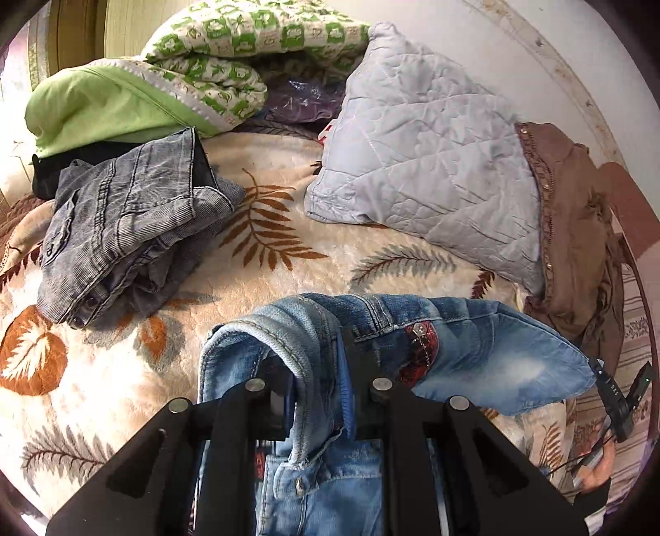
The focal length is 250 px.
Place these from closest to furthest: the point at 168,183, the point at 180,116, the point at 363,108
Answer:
the point at 168,183 → the point at 180,116 → the point at 363,108

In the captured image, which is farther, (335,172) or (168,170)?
(335,172)

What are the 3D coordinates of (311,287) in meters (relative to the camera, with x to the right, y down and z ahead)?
(-0.006, 0.022, 0.302)

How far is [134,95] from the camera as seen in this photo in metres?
0.211

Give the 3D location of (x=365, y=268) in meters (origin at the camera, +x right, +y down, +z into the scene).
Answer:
(0.067, -0.002, 0.345)

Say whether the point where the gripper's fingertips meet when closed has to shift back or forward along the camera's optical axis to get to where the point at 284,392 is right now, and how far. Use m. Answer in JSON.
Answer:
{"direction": "back", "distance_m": 0.054}

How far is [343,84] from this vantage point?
0.425 m

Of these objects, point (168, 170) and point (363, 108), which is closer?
point (168, 170)

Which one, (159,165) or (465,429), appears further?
(159,165)

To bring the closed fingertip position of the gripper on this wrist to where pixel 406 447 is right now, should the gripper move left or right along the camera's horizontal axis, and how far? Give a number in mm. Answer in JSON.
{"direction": "right", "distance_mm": 23}

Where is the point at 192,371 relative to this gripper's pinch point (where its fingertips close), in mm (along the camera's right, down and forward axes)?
(-118, 63, 78)

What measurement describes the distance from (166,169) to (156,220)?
92mm

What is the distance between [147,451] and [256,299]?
22.9 cm

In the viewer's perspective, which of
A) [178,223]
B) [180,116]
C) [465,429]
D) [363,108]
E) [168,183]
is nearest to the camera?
[465,429]

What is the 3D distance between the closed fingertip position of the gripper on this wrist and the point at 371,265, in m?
0.237

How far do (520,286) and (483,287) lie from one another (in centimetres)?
13.5

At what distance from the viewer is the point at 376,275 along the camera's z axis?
34.5 centimetres

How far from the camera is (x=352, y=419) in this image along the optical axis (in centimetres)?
6.6

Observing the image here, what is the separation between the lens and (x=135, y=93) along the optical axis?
0.209 metres

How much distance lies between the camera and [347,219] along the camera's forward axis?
1.210 feet

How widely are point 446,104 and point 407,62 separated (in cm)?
9.5

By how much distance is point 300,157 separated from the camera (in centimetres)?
40.2

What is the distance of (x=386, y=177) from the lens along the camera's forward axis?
1.044ft

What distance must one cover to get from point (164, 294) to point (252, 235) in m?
0.128

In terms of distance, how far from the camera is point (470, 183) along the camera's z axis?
314 millimetres

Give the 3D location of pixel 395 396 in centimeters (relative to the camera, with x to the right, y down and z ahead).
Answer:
(2.4, 3.9, 6.8)

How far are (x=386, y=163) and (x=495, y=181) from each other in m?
0.197
